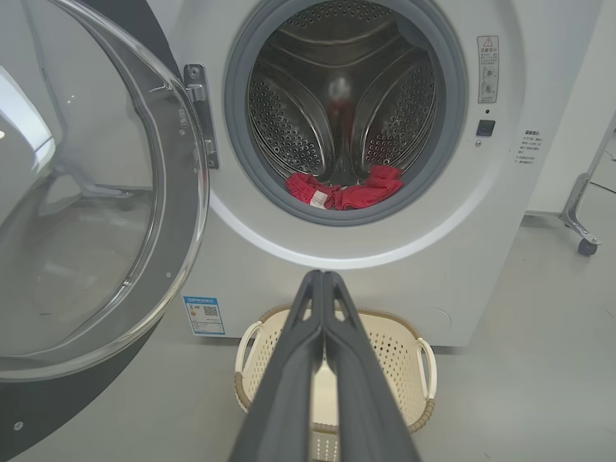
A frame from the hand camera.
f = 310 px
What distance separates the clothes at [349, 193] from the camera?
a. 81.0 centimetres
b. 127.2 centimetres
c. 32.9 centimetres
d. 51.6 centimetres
d.
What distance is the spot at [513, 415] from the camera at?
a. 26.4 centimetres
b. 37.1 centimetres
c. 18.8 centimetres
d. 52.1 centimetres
d.
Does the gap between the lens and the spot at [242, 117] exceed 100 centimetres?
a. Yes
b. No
b.
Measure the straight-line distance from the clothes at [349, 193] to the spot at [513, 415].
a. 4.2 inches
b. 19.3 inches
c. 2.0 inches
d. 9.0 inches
b.
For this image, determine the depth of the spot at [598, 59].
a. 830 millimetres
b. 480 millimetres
a.
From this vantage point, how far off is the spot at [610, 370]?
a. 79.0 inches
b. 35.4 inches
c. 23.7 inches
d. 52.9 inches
c.
